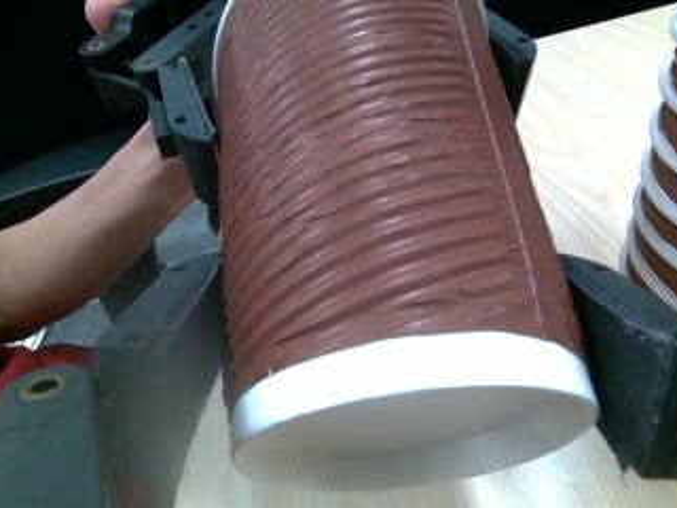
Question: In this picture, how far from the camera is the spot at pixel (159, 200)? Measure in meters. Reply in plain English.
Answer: The spot at pixel (159, 200) sits about 0.272 m away.

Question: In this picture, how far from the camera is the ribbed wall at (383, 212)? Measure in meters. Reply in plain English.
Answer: The ribbed wall at (383, 212) sits about 0.075 m away.

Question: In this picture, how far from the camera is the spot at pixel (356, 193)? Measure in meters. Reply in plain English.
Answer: The spot at pixel (356, 193) sits about 0.077 m away.

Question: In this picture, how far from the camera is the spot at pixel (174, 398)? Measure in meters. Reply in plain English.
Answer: The spot at pixel (174, 398) sits about 0.069 m away.

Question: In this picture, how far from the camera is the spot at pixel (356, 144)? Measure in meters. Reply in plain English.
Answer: The spot at pixel (356, 144) sits about 0.080 m away.

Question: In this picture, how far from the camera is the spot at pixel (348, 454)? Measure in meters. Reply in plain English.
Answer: The spot at pixel (348, 454) sits about 0.090 m away.

